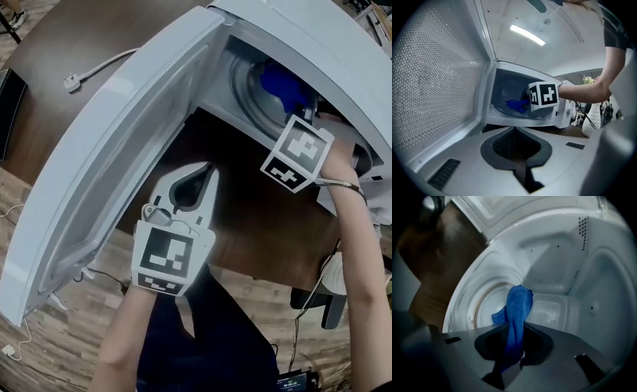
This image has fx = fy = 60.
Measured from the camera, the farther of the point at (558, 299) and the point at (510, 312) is the point at (558, 299).
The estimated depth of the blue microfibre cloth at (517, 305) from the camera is 0.107 metres.
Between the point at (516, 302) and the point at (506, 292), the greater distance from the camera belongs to the point at (506, 292).
